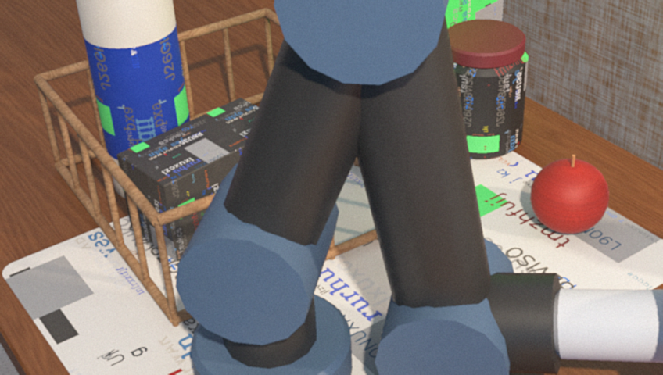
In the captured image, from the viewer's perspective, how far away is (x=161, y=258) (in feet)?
2.300

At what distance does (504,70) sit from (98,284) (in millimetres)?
383

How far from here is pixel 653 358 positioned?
0.601 meters

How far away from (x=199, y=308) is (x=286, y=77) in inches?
6.48

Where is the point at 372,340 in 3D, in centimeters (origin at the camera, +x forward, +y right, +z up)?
(71.5, 3.0, -11.0)

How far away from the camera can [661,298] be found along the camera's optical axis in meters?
0.598

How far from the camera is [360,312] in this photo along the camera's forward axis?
74.1 cm

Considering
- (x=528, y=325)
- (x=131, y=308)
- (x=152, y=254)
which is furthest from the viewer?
(x=152, y=254)

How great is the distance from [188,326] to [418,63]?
13.22 inches

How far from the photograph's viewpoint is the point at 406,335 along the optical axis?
1.994 ft

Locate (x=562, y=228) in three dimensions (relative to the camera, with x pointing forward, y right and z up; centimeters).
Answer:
(78.8, 18.3, -3.3)

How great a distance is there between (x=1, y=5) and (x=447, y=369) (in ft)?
2.858

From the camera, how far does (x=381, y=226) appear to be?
0.584m

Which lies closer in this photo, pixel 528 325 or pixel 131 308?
pixel 528 325

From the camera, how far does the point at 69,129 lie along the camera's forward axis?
98.6cm

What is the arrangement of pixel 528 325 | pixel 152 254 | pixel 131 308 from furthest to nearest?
pixel 152 254 → pixel 131 308 → pixel 528 325

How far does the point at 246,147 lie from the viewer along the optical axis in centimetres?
57.7

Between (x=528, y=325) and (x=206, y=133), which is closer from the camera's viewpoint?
(x=528, y=325)

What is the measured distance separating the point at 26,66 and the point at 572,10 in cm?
65.8

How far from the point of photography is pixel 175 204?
0.774 metres

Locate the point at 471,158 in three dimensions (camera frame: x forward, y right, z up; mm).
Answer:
(902, 128, 27)

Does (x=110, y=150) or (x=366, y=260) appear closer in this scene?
(x=366, y=260)

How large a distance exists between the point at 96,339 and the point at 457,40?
0.396 m
